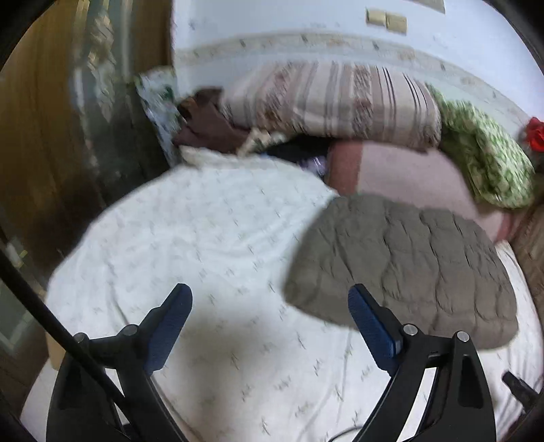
### Guess how far pixel x=186, y=139 is from the lens. No need to be exact.
0.69 m

### which one is more distant pixel x=309, y=270 or pixel x=394, y=112
pixel x=394, y=112

### How much further from the lens than pixel x=142, y=259 is pixel x=223, y=147? No need to be exact.
0.28 m

### What's the as-the-crow-flies distance from pixel x=394, y=112 to pixel x=245, y=167? No need to be exact.
0.51 m

